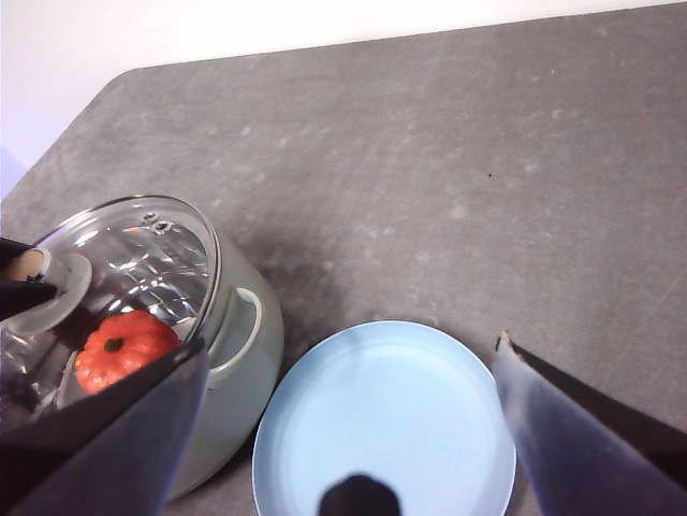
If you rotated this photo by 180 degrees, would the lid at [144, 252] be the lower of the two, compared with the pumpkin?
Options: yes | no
yes
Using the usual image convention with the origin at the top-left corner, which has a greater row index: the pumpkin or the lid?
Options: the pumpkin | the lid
the pumpkin
